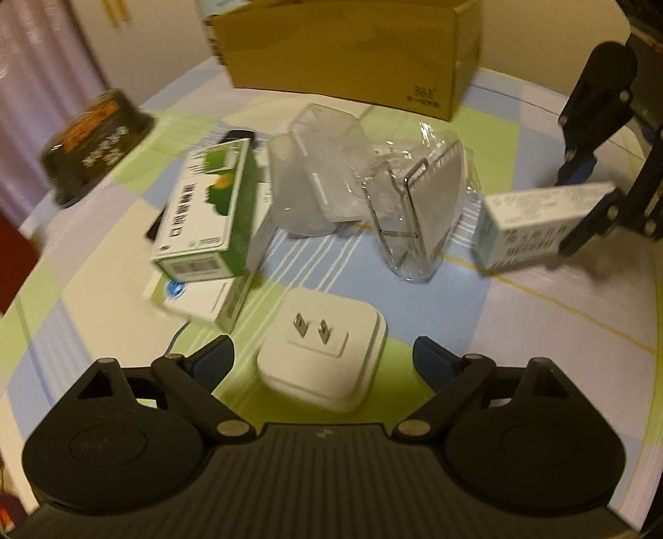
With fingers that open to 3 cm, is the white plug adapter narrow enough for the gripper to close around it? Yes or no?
no
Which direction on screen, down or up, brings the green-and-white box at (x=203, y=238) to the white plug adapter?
down
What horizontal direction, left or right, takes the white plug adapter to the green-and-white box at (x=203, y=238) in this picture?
left
